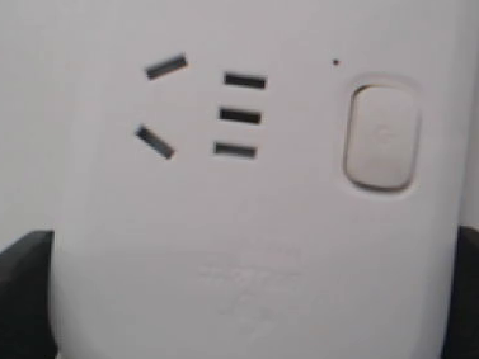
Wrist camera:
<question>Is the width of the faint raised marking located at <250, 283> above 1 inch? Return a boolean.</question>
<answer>false</answer>
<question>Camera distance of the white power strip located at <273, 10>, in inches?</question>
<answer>4 inches, roughly.</answer>
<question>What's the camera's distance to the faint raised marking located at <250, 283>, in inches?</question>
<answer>I'd say 4 inches.</answer>
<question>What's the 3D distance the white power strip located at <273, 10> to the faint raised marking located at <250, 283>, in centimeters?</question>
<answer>Looks like 5 centimeters.</answer>
